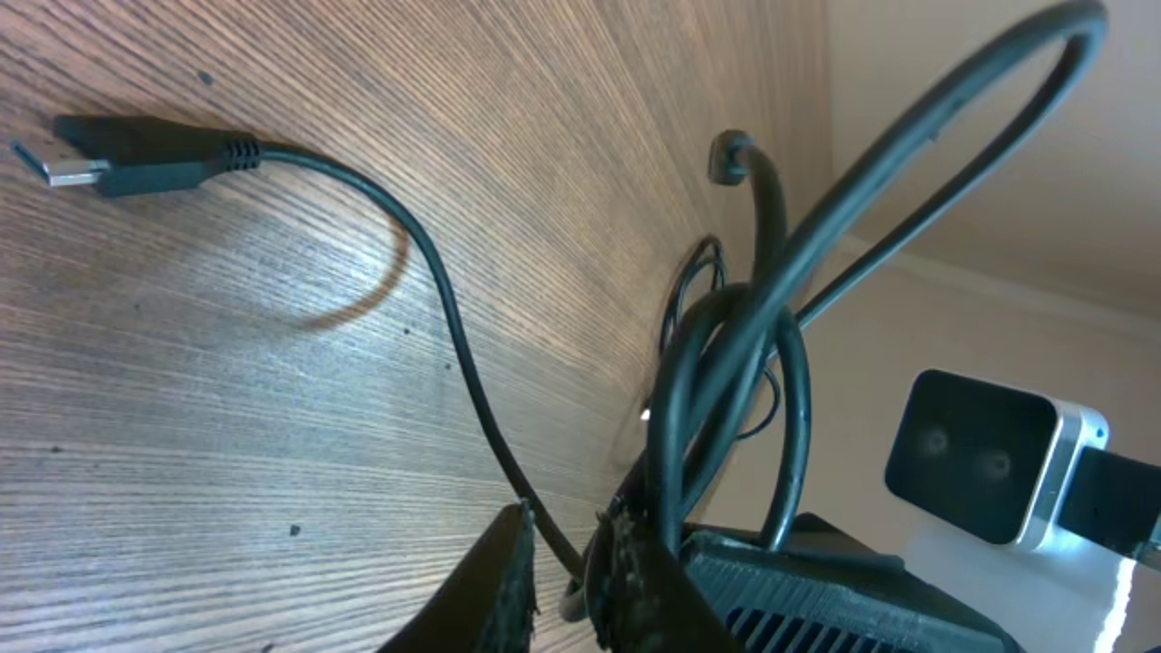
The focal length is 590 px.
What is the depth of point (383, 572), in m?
0.296
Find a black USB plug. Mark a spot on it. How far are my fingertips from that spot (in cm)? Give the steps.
Where the fingertips would meet: pixel (575, 536), depth ≈ 9.5 cm
Black USB plug: pixel (138, 155), depth ≈ 14.2 cm
Forward = object depth - fingertip depth = 14.2 - 9.5 = 4.7 cm
Right of the fingertips ≈ -10.8 cm
Down from the fingertips ≈ -7.6 cm
Total distance = √(forward² + right² + down²) = √(4.7² + (-10.8)² + (-7.6)²) = 14.0 cm
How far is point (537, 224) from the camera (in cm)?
29.6
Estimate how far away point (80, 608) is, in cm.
17.7
